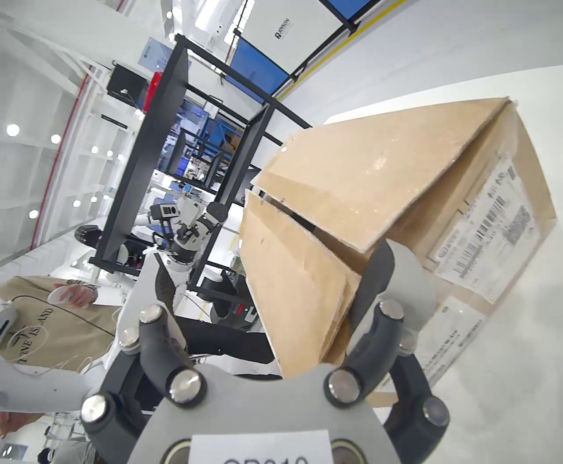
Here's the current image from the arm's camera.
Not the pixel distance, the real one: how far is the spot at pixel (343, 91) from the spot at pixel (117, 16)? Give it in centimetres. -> Somewhere around 379.6 centimetres.
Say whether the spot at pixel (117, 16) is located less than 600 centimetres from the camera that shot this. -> yes
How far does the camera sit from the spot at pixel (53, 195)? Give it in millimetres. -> 4057 millimetres from the camera.
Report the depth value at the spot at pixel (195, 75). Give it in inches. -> 134.4 inches.
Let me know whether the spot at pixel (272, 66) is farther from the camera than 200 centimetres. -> yes
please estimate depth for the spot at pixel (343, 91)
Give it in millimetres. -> The camera is 1870 millimetres from the spot at pixel (343, 91).
